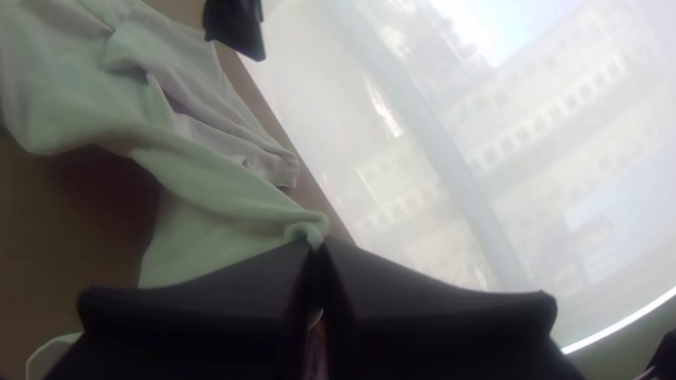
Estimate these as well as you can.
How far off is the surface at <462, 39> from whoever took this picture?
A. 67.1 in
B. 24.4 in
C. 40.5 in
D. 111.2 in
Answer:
B
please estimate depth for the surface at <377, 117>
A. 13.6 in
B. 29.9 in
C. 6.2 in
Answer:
B
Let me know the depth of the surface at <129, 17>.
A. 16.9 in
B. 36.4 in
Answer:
A
